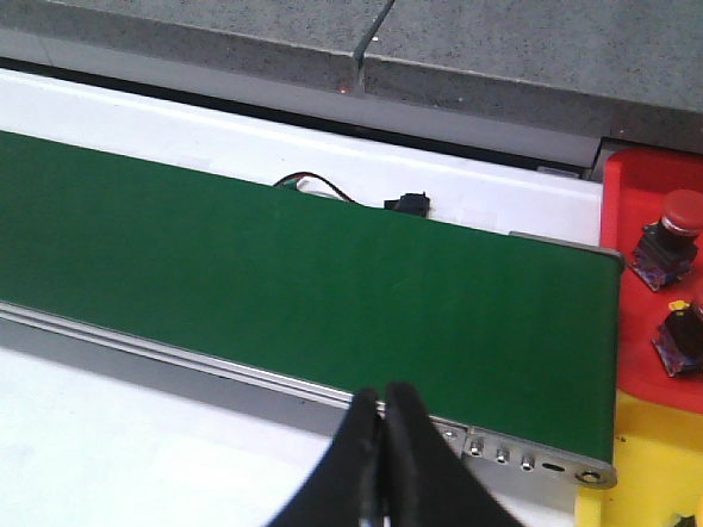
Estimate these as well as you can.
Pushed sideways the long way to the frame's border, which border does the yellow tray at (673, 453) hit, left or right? left
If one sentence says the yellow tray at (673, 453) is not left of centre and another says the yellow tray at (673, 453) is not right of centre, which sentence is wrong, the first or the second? the second
